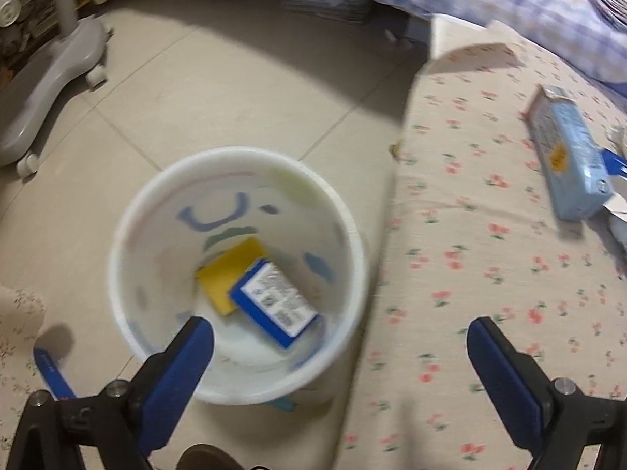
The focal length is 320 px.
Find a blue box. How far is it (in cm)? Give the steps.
Location: (275, 303)
Opposite edges: (255, 323), (292, 283)
Span in pixels = √((292 - 255)² + (323 - 283)²) = 54 px
Actual span ≈ 5.8 cm
Distance from the camera = focal length · actual span / span in pixels = 320 · 5.8 / 54 = 34.4 cm
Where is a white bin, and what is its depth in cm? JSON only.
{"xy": [155, 238], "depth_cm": 23.7}
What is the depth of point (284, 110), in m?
0.638
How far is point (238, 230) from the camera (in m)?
0.344
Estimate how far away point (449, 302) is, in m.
0.198
